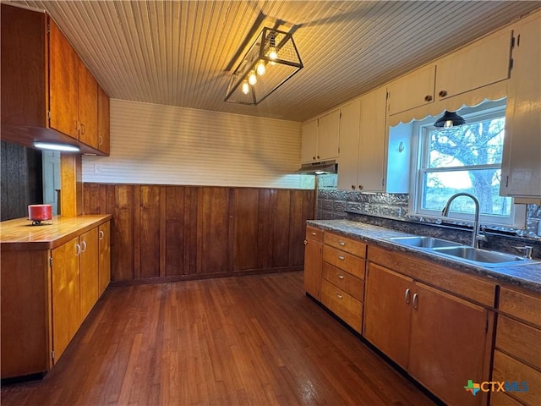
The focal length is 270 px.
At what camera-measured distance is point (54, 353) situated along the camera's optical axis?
1818 millimetres

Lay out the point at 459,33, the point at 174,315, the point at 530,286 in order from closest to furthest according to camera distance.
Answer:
the point at 530,286 < the point at 459,33 < the point at 174,315

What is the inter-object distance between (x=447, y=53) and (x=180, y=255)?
11.8ft

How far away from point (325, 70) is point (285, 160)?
1.93m

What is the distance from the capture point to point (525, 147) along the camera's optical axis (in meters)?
1.57

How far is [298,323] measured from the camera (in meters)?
2.65

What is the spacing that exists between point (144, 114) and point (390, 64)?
2.98 m

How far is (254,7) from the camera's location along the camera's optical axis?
161cm

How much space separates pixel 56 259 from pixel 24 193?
2055 millimetres

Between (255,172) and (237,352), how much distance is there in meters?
2.56

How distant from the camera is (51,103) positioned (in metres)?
1.77

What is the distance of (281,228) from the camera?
424 cm

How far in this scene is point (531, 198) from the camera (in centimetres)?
155

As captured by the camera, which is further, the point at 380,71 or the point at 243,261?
the point at 243,261

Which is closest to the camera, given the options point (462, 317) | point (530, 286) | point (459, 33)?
point (530, 286)

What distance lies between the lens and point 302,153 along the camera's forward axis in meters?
4.24

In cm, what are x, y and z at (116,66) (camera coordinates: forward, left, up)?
(246, 141, 125)

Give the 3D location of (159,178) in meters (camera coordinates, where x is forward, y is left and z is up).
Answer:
(3.64, 1.51, 0.33)

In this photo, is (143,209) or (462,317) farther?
(143,209)

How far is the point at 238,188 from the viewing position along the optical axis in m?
3.98

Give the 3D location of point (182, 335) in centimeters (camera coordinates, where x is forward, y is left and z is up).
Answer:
(239, 78, -118)

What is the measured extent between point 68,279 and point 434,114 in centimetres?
308

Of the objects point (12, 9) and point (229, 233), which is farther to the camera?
point (229, 233)
